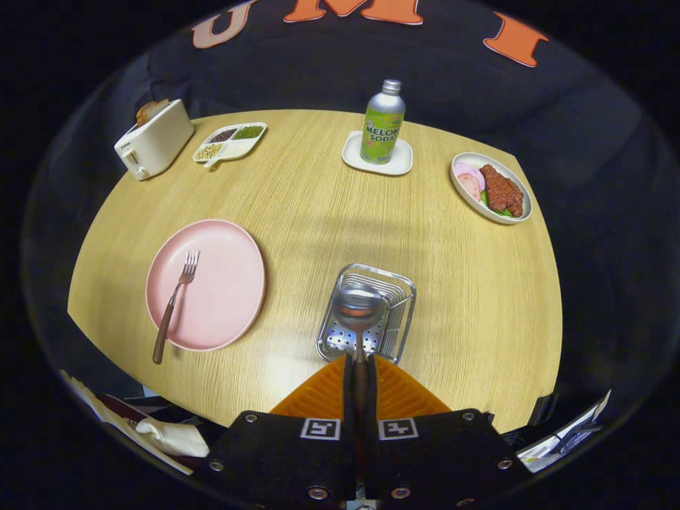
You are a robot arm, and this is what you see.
Locate a soda bottle with one point.
=> (382, 122)
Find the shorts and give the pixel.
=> no shorts visible
Estimate how far from the lens the table @ (327, 213) is. Roughly is fine. Spell it out.
=> thirty-six centimetres
Can you see the divided snack tray? True or false?
=> true
How far is the pink plate @ (224, 284) located from pixel (234, 211)? Roughly is fine. Spell it out.
=> fourteen centimetres
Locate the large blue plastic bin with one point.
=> not visible
What's the z-distance of pixel (320, 178) from the camera? Roughly is fine. Spell it out.
=> thirty-nine centimetres
